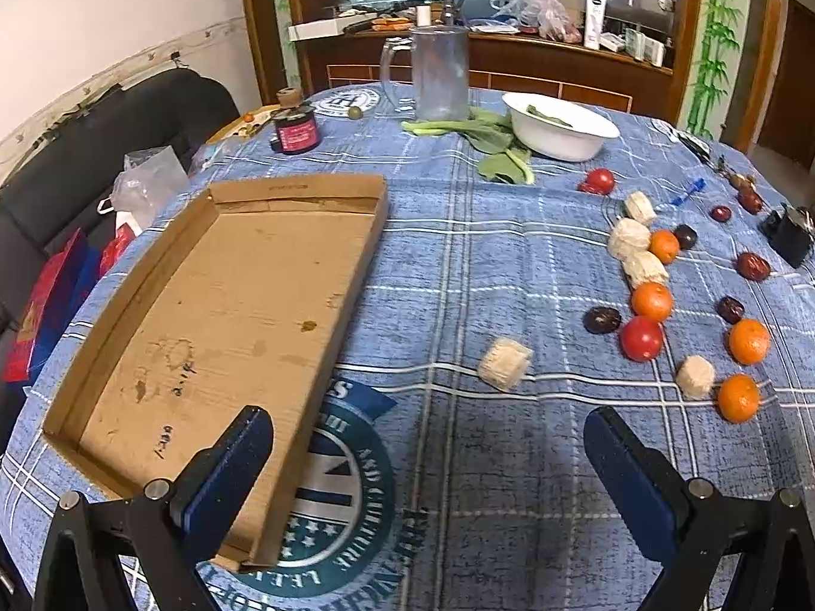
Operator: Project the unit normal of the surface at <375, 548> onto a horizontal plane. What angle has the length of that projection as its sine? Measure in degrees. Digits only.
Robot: 0
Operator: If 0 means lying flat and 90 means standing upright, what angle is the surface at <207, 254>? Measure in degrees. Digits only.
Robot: 1
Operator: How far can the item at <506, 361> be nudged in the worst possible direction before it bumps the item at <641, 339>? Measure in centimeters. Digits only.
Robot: 6.8
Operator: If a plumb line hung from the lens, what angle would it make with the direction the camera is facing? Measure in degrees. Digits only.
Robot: 42
